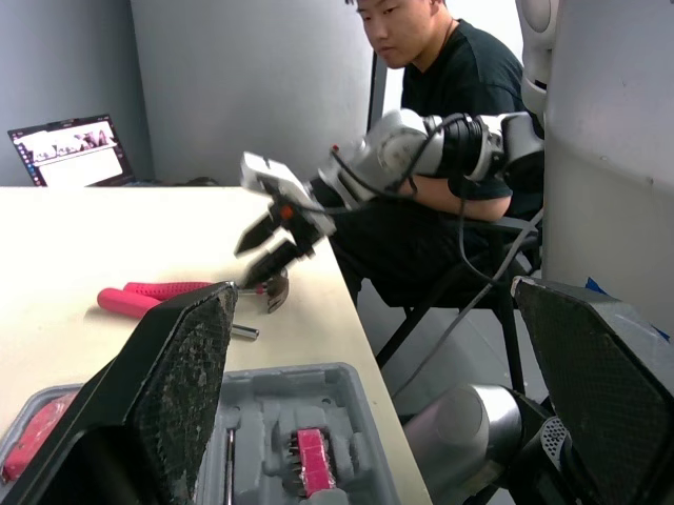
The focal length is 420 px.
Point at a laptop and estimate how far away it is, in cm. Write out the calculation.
Pixel: (67, 153)
Edge pixels: (23, 164), (123, 147)
Size in the image = √((123 - 23)² + (164 - 147)²) = 101 px
Actual size ≈ 25.8 cm
Depth = focal length × actual size / size in the image = 420 × 25.8 / 101 = 107.3 cm
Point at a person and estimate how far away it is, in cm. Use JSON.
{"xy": [442, 63], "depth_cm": 84.3}
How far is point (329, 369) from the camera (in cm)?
33.1
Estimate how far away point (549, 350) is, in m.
0.091
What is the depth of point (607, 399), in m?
0.071
